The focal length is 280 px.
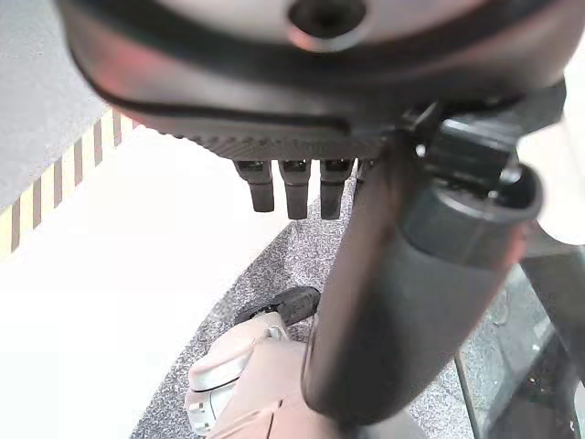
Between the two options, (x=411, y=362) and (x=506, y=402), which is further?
(x=506, y=402)

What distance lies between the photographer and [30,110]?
22.77 inches

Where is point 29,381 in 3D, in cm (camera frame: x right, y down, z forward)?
(-49.7, 26.9, 48.0)

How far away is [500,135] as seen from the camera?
48mm

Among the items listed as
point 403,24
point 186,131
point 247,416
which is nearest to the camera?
point 403,24

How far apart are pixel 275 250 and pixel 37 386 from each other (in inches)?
19.24

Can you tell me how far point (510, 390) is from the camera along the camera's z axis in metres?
0.59

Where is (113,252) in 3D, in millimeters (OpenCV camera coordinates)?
(-384, 43, 545)

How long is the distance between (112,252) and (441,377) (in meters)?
0.71

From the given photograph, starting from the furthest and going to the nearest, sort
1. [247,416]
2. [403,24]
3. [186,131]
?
[247,416] > [186,131] > [403,24]

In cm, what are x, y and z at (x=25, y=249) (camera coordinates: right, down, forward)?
(-54.7, 3.5, 52.6)

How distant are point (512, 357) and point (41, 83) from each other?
119.8cm

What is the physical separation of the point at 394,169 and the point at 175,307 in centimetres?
58.0

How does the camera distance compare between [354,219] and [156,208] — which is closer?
[354,219]

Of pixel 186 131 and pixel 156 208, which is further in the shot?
pixel 156 208

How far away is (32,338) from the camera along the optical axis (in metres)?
0.49

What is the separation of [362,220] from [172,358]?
1.915ft

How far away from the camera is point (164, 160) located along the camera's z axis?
1.953 feet

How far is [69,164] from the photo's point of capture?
0.57 m

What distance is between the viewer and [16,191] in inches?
21.59

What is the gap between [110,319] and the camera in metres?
0.52

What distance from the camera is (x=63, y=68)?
606 mm

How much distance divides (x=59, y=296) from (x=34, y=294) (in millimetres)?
47
